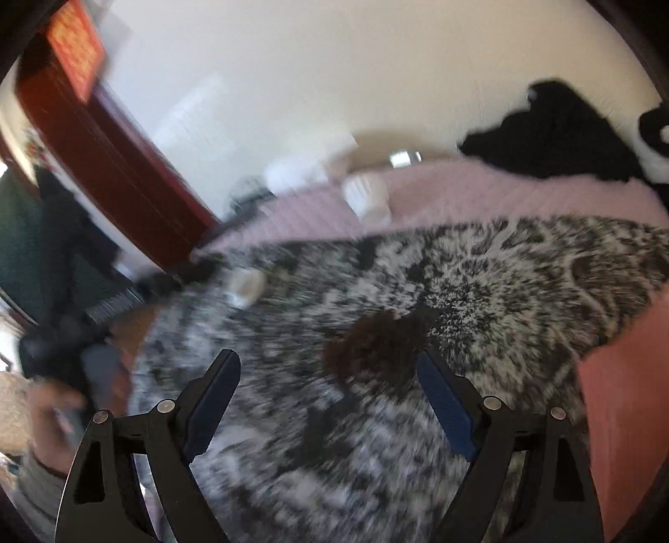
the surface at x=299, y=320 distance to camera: 29.0 cm
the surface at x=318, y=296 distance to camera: 29.8 cm
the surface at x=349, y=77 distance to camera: 33.4 cm
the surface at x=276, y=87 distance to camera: 38.0 cm
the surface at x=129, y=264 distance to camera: 157.5 cm
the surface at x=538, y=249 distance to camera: 19.5 cm
